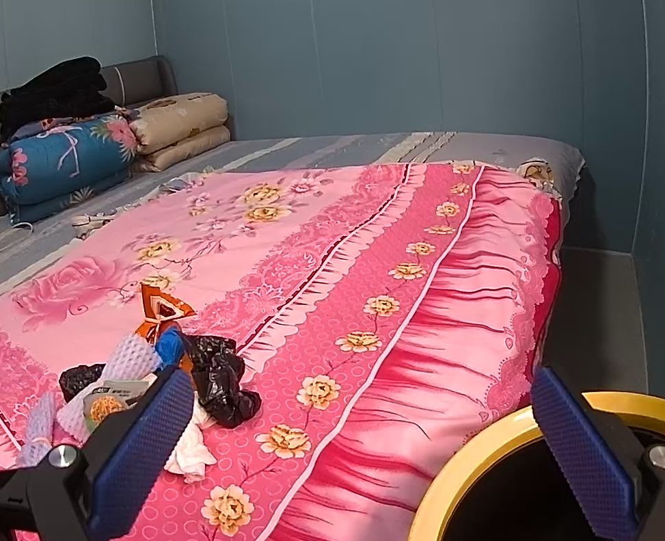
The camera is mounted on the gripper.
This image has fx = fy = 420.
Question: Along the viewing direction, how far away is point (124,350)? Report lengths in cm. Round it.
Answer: It's about 43 cm away.

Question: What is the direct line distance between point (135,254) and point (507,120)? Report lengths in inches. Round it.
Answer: Around 56 in.

